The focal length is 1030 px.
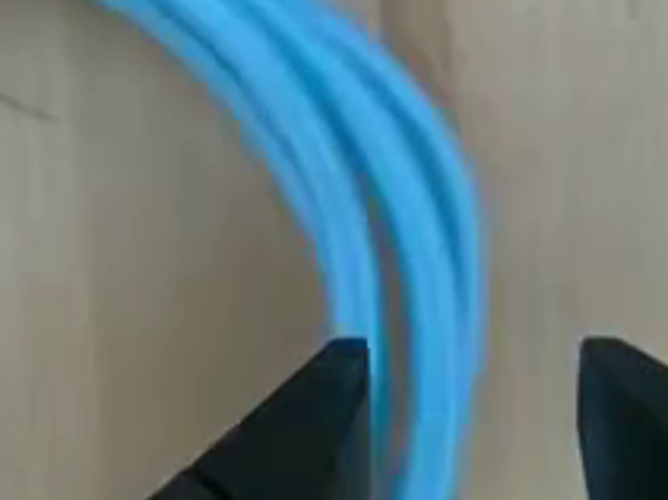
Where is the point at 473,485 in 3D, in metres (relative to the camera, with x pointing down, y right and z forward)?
(0.036, 0.021, 0.159)

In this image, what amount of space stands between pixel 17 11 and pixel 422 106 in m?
0.060

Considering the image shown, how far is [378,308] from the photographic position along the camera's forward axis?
140mm

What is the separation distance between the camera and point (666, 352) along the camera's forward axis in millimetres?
160

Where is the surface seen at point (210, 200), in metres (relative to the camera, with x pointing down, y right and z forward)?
(-0.007, -0.018, 0.152)

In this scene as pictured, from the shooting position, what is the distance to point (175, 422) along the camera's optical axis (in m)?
0.154

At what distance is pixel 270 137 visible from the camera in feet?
0.460

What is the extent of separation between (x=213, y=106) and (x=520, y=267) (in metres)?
0.052

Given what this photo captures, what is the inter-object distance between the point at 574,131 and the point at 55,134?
3.06 inches

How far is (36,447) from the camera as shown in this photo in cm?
15.2

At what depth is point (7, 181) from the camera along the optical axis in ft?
0.489

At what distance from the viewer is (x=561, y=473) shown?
0.524ft

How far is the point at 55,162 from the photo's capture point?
0.150 m

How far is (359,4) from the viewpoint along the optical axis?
0.152 meters

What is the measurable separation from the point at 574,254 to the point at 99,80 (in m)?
0.076

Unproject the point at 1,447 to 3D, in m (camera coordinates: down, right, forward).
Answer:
(0.028, -0.048, 0.152)

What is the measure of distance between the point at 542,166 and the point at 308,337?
4.4 cm

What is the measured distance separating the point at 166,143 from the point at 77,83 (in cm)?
1.5
